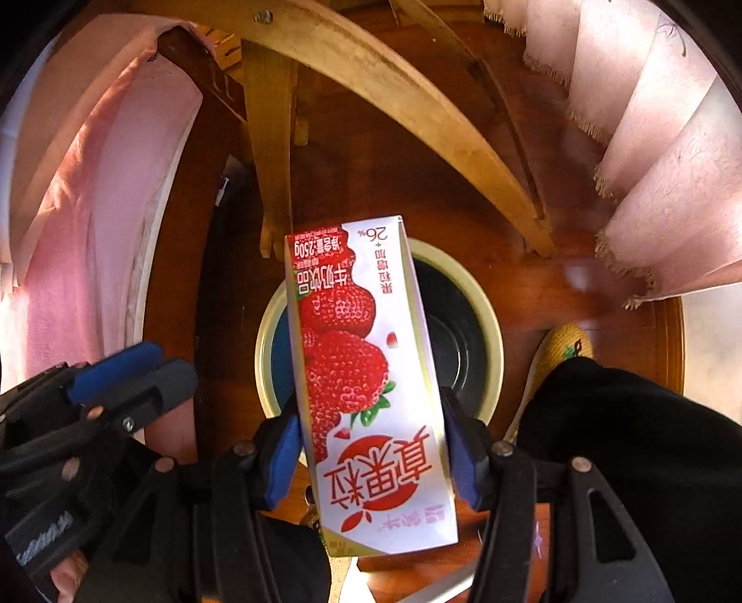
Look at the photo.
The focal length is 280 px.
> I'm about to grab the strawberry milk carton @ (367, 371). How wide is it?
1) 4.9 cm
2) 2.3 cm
1)
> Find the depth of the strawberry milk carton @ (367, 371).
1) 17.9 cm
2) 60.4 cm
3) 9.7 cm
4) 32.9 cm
3)
